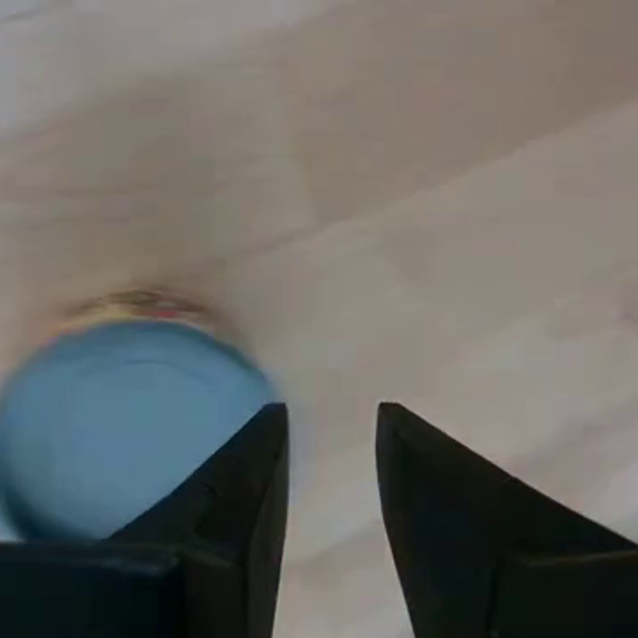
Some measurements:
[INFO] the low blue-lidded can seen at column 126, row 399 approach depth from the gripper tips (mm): 23
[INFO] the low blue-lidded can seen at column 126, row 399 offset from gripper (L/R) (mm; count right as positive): -45
